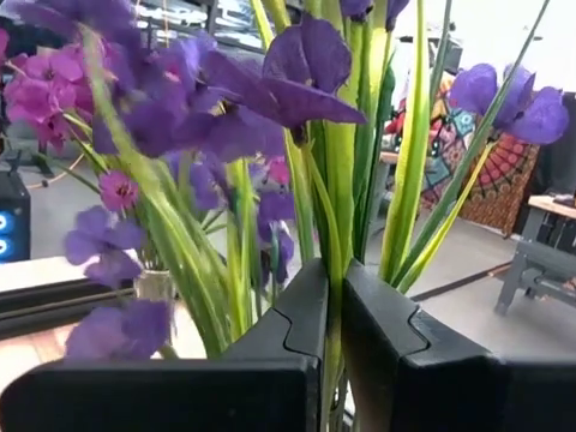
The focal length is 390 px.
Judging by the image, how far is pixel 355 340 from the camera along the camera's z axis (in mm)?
82

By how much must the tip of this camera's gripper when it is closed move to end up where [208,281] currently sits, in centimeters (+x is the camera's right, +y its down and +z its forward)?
(-4.4, 0.7, 3.8)

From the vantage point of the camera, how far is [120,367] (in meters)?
0.035

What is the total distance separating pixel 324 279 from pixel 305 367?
0.057 metres

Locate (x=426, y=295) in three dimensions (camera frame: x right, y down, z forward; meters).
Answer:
(0.987, 0.567, 2.736)

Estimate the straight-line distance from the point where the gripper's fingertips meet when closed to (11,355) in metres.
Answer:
0.457

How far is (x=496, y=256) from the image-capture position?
12.680 ft

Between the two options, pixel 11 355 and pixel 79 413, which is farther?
pixel 11 355

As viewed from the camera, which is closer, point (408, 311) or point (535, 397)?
point (535, 397)

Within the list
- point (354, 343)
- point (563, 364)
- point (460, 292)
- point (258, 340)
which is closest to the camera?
point (563, 364)

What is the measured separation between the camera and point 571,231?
2.311 m

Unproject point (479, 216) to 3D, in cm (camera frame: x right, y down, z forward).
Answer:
(246.0, 0.6, 489.8)

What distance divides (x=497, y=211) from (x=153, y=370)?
537.4 cm

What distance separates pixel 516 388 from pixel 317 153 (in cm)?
7.8

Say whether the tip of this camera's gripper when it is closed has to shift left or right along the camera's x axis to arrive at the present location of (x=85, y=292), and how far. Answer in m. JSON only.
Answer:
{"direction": "left", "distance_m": 0.286}

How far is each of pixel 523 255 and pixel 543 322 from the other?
1.798 feet

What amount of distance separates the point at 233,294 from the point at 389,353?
9.3 centimetres

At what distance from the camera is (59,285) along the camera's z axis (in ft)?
1.735

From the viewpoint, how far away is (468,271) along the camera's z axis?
3321 mm

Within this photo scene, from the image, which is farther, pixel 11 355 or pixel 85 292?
pixel 85 292

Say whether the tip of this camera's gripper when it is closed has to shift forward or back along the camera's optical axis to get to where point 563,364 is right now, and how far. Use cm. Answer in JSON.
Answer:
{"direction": "back", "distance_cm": 7.4}

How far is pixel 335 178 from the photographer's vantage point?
0.343 feet

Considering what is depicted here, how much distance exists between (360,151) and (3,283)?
0.593 m

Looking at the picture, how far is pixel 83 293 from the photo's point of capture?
0.529 metres

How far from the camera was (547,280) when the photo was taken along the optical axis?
8.499 feet

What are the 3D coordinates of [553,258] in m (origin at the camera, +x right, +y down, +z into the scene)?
(1.651, 0.264, 2.342)

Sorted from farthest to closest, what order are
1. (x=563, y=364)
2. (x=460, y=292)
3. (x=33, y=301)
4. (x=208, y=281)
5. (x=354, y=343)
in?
(x=460, y=292) → (x=33, y=301) → (x=208, y=281) → (x=354, y=343) → (x=563, y=364)
